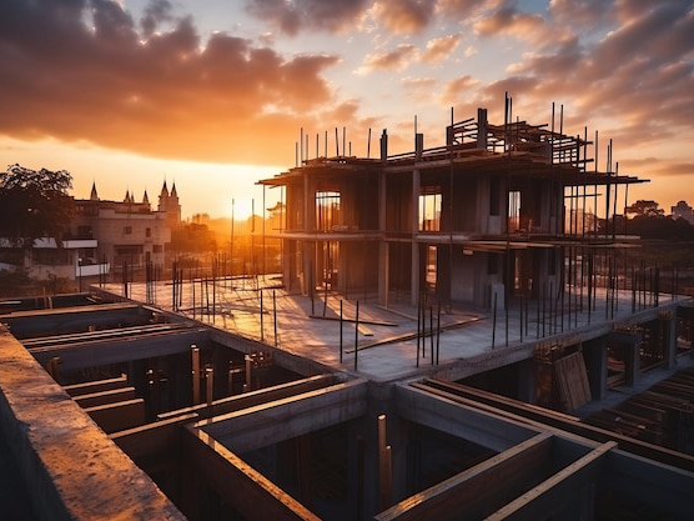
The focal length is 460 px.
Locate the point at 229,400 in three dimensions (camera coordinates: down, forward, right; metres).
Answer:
(2.83, 9.32, -2.39)

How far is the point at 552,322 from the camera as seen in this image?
1874cm

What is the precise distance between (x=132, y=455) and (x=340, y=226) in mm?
19833

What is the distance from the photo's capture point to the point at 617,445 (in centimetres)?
744

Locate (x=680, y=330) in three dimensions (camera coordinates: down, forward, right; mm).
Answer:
(5705, 37699, 27267)

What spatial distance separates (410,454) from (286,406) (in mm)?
5869

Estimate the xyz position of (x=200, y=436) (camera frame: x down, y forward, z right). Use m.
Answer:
(2.91, 7.61, -2.42)

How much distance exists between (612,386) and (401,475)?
13136 mm

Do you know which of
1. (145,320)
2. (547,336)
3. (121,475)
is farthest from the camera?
(145,320)

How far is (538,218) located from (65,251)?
45.3m

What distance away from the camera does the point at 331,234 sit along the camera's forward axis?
22998 millimetres

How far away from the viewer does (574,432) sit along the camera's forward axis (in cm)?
825

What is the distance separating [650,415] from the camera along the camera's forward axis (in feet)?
52.0

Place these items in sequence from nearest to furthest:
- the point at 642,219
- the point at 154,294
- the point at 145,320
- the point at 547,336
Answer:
the point at 547,336
the point at 145,320
the point at 154,294
the point at 642,219

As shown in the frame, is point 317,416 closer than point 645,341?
Yes

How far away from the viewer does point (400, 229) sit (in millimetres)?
26852

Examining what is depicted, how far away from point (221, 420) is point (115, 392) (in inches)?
93.4

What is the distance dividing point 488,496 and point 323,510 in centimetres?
708

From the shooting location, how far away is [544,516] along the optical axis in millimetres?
6035

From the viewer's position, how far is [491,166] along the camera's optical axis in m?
20.8

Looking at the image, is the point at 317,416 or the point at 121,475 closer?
the point at 121,475

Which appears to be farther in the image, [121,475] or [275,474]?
[275,474]

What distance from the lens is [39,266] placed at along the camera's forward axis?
4483 centimetres
